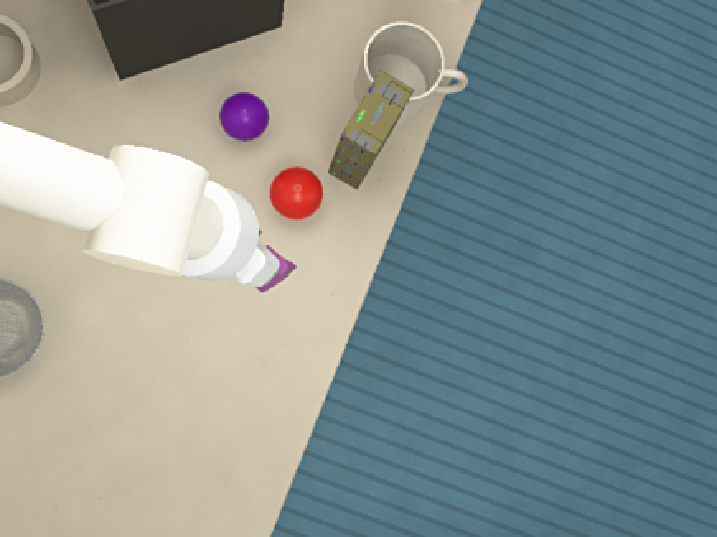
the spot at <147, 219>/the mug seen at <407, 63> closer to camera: The spot at <147, 219>
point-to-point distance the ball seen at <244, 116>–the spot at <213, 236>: 17.9 inches
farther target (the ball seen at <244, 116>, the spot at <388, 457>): The spot at <388, 457>
